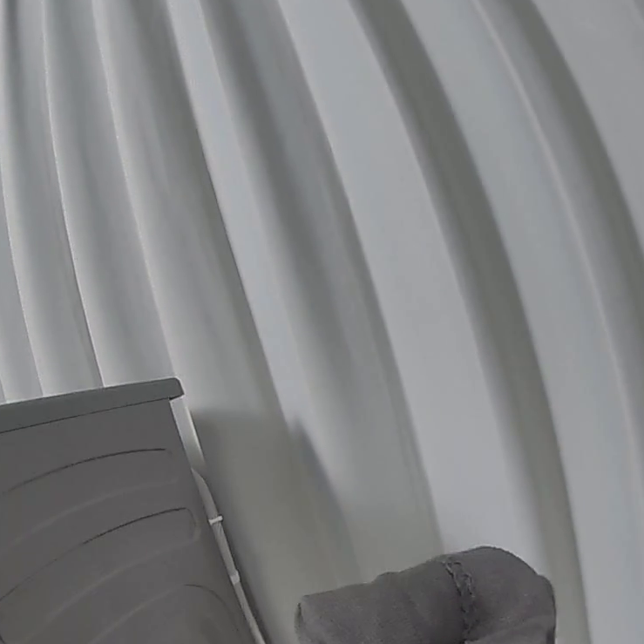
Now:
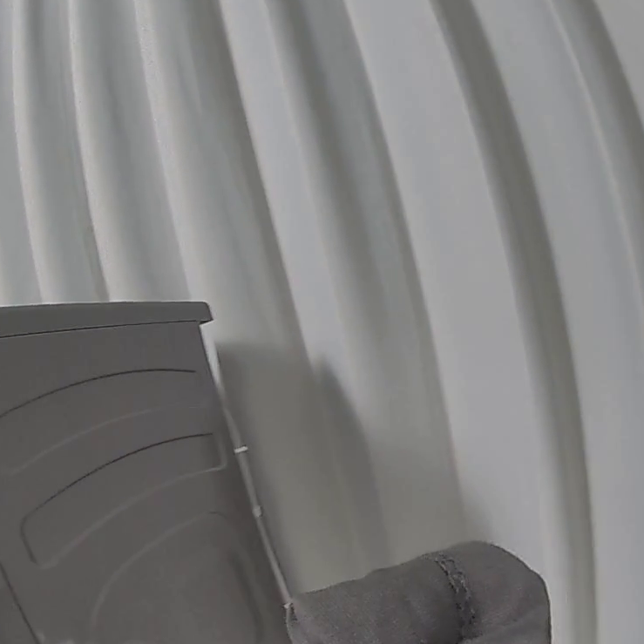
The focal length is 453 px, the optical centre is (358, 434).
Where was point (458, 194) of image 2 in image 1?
[417, 250]
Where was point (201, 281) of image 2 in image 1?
[179, 348]
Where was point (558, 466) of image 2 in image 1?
[537, 521]
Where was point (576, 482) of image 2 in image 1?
[559, 535]
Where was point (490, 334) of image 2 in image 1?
[458, 390]
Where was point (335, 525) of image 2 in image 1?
[323, 584]
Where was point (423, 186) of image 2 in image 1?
[384, 244]
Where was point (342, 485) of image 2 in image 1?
[327, 544]
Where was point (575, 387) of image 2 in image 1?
[552, 438]
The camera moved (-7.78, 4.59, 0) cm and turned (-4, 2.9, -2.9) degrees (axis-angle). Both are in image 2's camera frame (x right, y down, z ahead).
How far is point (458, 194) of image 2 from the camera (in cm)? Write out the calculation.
Match in image 1: (417, 250)
Lens distortion: too large to triangulate
Depth by eye ~ 59.8 cm
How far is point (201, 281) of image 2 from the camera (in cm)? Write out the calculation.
Match in image 1: (179, 348)
Lens distortion: too large to triangulate
Depth by eye ~ 72.2 cm
